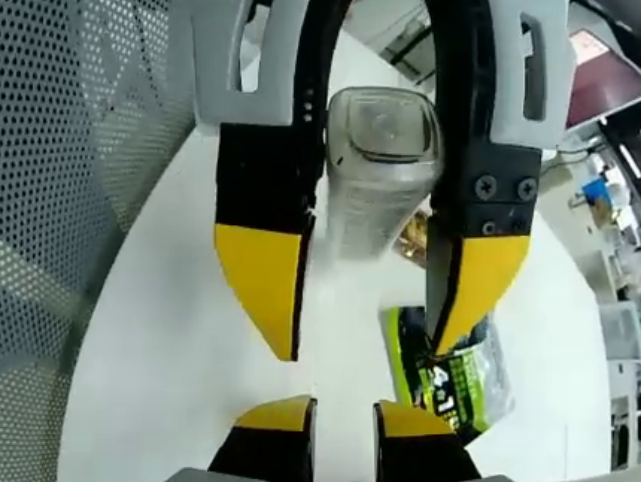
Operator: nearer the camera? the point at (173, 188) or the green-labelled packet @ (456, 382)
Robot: The point at (173, 188), by the look of it.
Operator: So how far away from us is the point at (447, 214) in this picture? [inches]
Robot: Roughly 2.9in.
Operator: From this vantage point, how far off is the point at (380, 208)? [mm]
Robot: Depth: 81mm.
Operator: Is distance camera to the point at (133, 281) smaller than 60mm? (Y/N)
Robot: N.
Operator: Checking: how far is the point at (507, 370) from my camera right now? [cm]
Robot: 26.0cm from the camera.
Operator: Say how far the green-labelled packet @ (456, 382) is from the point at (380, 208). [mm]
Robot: About 194mm, straight-line.
